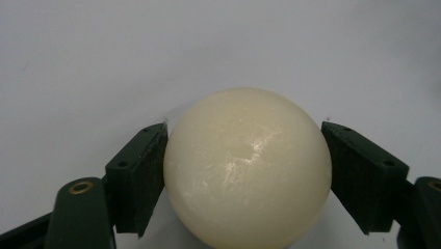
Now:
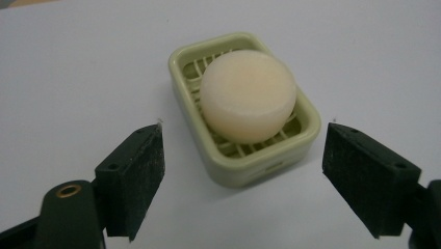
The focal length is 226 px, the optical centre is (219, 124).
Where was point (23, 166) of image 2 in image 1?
out of view
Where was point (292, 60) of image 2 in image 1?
out of view
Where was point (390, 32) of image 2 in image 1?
[109, 29]
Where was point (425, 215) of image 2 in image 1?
on the gripper
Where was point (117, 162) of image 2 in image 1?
on the gripper
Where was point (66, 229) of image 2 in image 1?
on the gripper
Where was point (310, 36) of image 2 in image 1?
out of view
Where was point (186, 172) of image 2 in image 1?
out of view
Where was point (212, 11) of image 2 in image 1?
out of view
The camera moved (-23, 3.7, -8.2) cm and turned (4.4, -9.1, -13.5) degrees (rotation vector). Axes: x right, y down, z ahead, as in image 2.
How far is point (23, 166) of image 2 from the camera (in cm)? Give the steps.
Same point in image 1: out of view, so can't triangulate
Depth by eye ≈ 17.3 cm
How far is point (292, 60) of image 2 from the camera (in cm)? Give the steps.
Same point in image 1: out of view, so can't triangulate
Depth by eye ≈ 23.1 cm
